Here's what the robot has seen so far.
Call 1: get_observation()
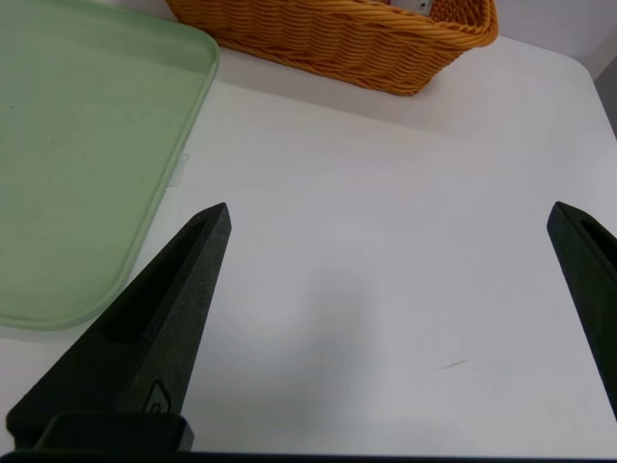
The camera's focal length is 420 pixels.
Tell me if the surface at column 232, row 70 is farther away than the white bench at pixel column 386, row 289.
yes
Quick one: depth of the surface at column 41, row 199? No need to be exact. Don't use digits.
twenty-six centimetres
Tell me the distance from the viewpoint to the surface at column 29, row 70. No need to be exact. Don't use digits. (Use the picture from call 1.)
thirty-two centimetres
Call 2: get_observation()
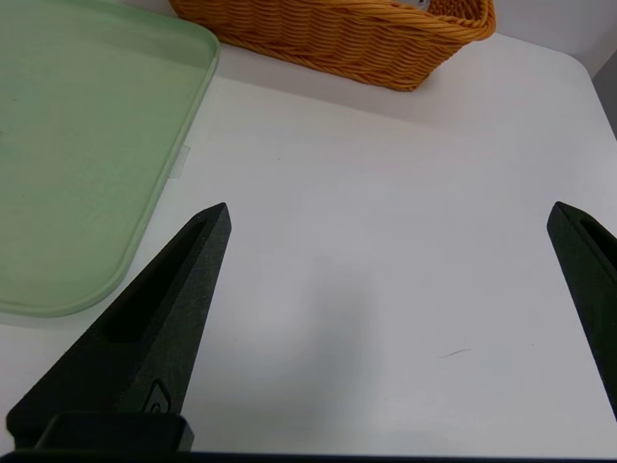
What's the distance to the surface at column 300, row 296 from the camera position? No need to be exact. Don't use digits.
twenty-five centimetres
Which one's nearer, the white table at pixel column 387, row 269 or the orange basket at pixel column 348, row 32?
the white table
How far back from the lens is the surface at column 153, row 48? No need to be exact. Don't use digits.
thirty-five centimetres
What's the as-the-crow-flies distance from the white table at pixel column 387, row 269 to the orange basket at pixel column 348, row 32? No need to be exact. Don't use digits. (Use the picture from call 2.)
nineteen centimetres
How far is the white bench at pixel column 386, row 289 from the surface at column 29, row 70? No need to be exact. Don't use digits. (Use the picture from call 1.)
thirty centimetres
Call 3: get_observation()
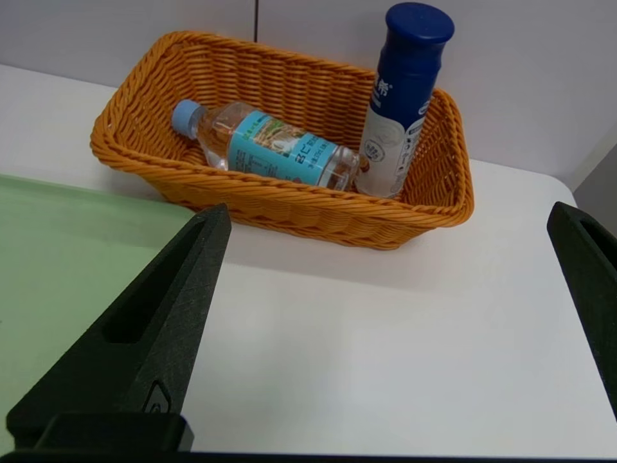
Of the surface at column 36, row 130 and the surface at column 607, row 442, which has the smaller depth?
the surface at column 607, row 442
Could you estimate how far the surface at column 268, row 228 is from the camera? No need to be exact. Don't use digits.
thirty-nine centimetres
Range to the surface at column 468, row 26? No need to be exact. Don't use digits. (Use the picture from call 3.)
thirty-eight centimetres
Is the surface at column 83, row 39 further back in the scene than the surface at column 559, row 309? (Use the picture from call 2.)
yes
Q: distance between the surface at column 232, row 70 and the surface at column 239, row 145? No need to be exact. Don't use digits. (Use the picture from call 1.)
nine centimetres
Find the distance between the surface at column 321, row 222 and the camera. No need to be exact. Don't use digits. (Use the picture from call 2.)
twenty-nine centimetres
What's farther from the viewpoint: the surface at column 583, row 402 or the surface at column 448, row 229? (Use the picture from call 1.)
the surface at column 448, row 229
